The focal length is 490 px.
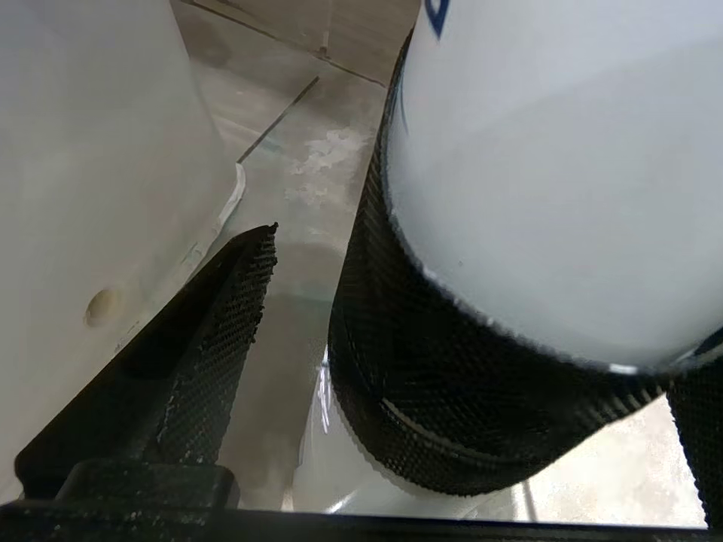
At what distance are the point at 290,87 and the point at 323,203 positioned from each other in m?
0.125

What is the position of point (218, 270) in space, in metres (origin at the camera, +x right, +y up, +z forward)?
(-0.030, 0.000, 0.103)

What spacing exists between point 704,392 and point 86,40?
7.29 inches

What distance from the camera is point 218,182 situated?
0.265m

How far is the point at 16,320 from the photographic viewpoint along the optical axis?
0.529ft

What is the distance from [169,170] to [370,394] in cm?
17.0

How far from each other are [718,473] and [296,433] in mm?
157

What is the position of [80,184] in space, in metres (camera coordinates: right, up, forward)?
(-0.093, 0.029, 0.168)

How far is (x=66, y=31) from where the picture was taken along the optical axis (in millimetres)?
143

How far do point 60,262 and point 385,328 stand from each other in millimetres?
143

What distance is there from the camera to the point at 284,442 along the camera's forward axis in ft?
0.657

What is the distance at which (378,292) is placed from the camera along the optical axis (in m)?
0.072

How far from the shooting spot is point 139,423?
0.071 metres

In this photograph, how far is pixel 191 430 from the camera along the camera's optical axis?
8.2 centimetres

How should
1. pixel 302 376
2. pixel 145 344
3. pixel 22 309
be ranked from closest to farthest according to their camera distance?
pixel 145 344 < pixel 22 309 < pixel 302 376

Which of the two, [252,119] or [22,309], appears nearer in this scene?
[22,309]

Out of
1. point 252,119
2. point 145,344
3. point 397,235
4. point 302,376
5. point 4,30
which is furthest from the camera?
point 252,119

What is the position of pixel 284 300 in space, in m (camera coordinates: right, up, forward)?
(-0.038, -0.015, 0.244)

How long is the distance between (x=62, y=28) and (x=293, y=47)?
284 mm

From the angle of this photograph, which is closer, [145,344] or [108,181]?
[145,344]

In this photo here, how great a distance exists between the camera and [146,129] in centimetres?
19.3

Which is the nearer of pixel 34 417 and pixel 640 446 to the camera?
pixel 34 417

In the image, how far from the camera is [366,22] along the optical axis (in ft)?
1.169
